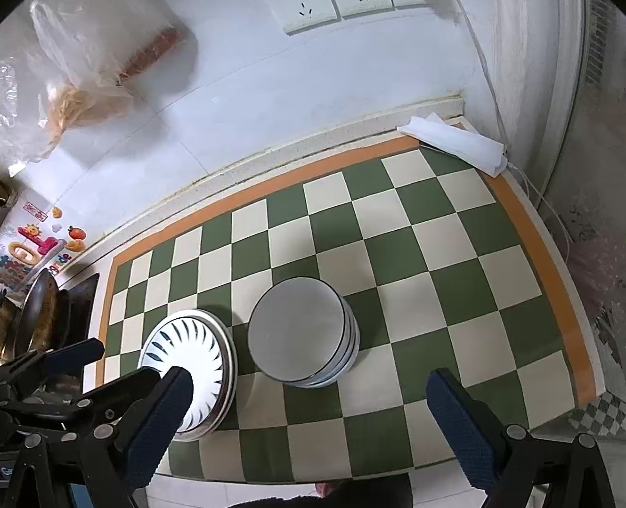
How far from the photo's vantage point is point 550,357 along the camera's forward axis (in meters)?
0.253

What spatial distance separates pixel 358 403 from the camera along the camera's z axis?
313 mm

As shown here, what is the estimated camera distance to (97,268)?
676 millimetres

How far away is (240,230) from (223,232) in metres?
0.042

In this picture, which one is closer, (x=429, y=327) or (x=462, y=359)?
(x=462, y=359)

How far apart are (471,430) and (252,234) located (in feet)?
1.547

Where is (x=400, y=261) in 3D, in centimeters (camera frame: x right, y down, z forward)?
(11.9, 0.8, 38.8)

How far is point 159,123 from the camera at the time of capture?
44.4 cm

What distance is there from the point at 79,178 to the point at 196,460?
614mm

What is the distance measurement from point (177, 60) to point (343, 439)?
59.6 cm

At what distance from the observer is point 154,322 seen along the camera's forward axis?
49.0 cm

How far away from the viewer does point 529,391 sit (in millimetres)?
245

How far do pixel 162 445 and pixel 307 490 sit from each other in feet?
3.756

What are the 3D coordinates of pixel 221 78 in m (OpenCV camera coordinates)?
(-0.149, -0.296, 0.404)

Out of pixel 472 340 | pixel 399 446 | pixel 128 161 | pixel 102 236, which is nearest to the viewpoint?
pixel 399 446

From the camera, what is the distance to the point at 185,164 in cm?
53.9

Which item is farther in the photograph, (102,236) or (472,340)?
(102,236)

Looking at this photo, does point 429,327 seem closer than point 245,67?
Yes

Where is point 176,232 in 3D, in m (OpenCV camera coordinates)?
(-0.299, -0.052, 0.591)

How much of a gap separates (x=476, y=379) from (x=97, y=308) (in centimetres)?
80.9

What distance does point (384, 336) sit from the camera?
345 millimetres

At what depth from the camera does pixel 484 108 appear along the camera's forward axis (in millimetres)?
452

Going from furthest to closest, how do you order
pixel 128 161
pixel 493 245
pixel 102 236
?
pixel 102 236 > pixel 128 161 > pixel 493 245
